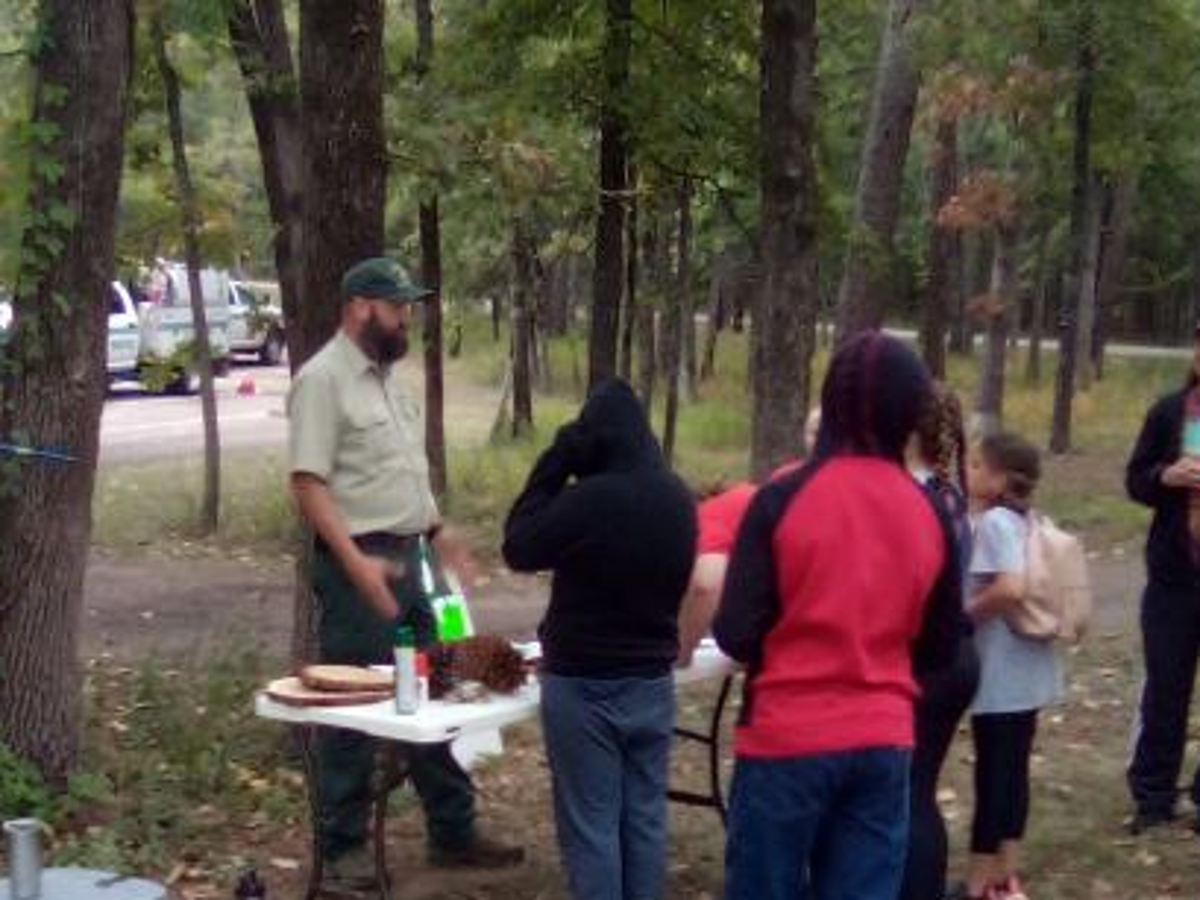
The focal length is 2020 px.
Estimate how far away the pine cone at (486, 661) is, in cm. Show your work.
Opposite edges: (432, 664), (529, 669)
Real size: about 28.3 cm
Size in the image = sqrt((529 - 432)^2 + (669 - 664)^2) = 97 px
Distance from the camera = focal length * real size / size in the image = 2020 * 28.3 / 97 = 589.3 cm
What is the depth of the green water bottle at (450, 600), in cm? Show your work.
Opposite edges: (435, 545), (456, 644)
Real size: about 30.1 cm
Size in the image = sqrt((456 - 435)^2 + (644 - 545)^2) = 101 px
Distance from the camera = focal length * real size / size in the image = 2020 * 30.1 / 101 = 602.0 cm
